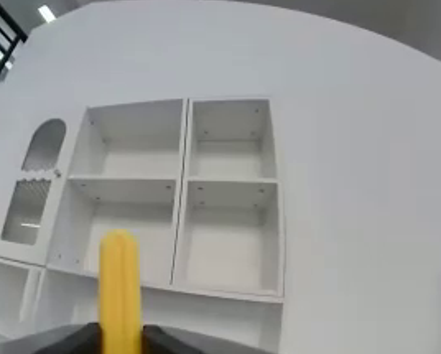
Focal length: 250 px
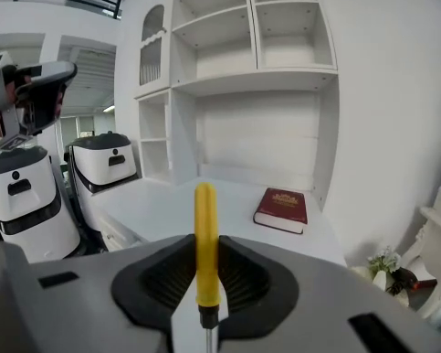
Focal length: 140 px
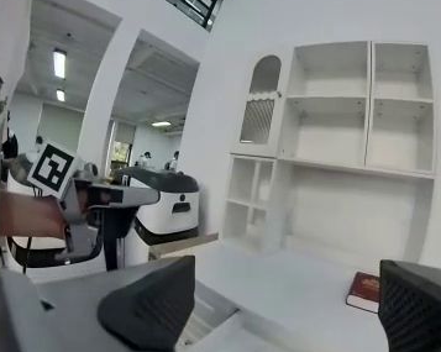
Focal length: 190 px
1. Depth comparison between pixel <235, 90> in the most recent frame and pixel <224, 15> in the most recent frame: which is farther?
Pixel <224, 15> in the most recent frame.
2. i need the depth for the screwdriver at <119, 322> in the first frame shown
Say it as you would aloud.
Nine centimetres.
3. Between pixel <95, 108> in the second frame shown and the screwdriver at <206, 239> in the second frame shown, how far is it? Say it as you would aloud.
Seven hundred nine centimetres.
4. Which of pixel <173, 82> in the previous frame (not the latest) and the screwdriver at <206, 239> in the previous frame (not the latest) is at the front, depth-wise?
The screwdriver at <206, 239> in the previous frame (not the latest).
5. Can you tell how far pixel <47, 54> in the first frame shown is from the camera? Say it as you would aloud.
One hundred sixty-nine centimetres.
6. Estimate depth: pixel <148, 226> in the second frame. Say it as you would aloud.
Thirty-nine centimetres.
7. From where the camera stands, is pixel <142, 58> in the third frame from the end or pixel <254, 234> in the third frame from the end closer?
Pixel <254, 234> in the third frame from the end.
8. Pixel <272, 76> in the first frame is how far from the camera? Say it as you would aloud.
One hundred twenty-five centimetres.
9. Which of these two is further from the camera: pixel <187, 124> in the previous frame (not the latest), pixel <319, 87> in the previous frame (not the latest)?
Pixel <187, 124> in the previous frame (not the latest).
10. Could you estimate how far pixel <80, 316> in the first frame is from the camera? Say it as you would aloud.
Seventy-eight centimetres.
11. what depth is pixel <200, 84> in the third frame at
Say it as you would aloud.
Two hundred centimetres.
